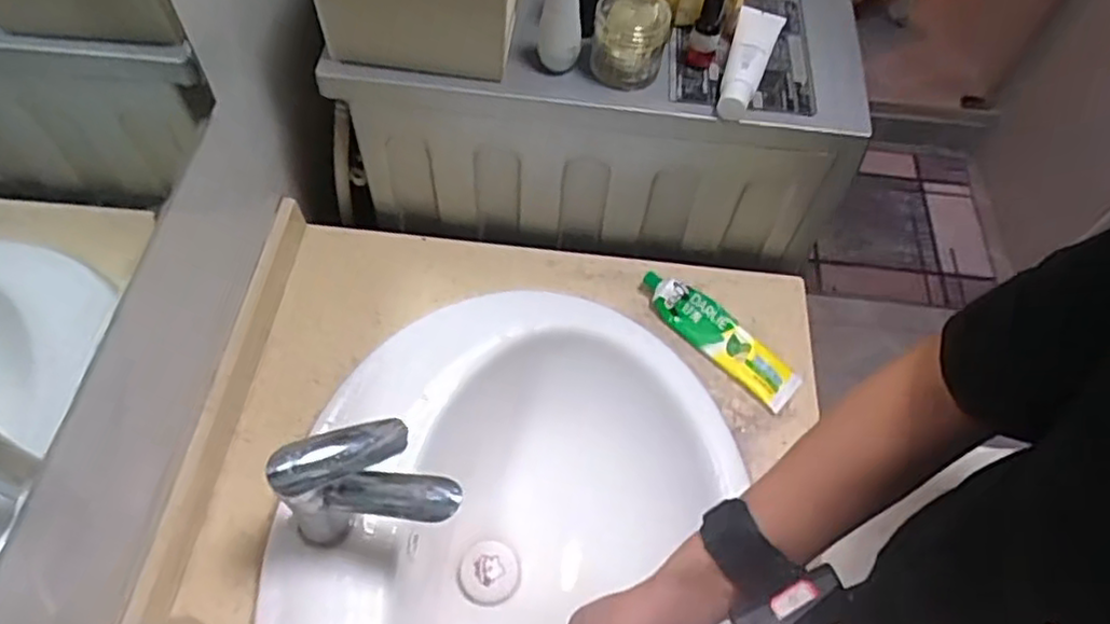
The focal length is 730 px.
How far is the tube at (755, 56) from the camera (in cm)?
76.1
